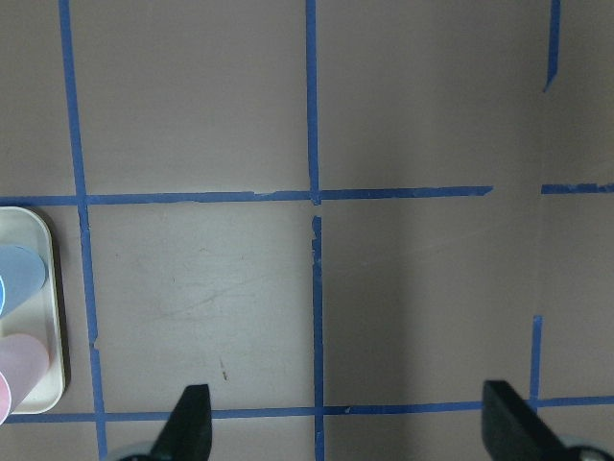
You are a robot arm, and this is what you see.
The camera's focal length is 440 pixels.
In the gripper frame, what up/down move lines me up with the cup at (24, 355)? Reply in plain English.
In the gripper's frame, the vertical correction needed to align with the cup at (24, 355) is 9.4 centimetres down.
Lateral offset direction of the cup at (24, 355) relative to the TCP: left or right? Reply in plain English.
To center on the cup at (24, 355), the arm must translate left.
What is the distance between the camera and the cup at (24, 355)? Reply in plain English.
In this image, the depth of the cup at (24, 355) is roughly 43.8 centimetres.
